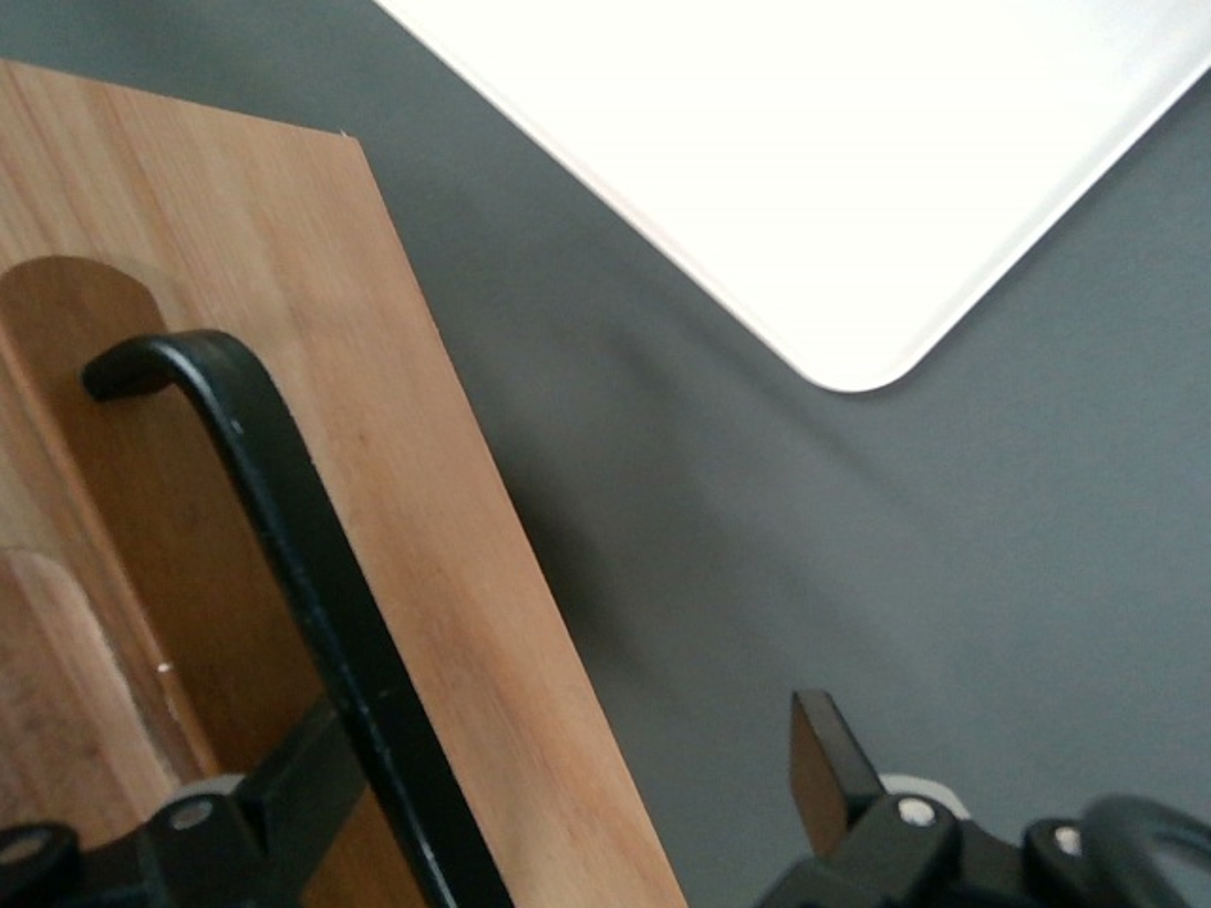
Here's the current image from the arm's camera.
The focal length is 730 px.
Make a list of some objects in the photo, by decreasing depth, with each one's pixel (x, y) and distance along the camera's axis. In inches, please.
white tray: [848, 180], 12.6 in
wooden board with handle: [156, 649], 5.0 in

